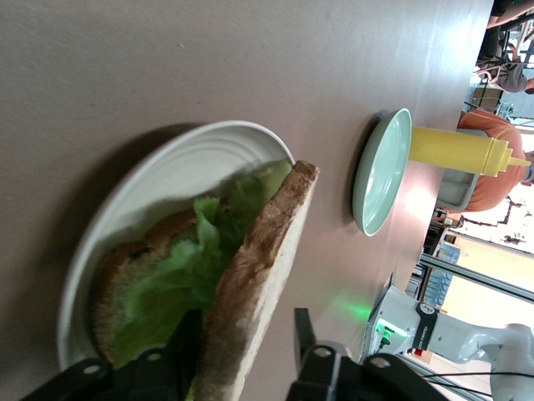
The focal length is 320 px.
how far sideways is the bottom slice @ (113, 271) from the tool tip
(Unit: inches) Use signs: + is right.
-2.7
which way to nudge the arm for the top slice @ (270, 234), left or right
right
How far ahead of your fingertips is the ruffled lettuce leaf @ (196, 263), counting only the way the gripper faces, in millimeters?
32
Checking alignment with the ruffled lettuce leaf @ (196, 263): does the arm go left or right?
left
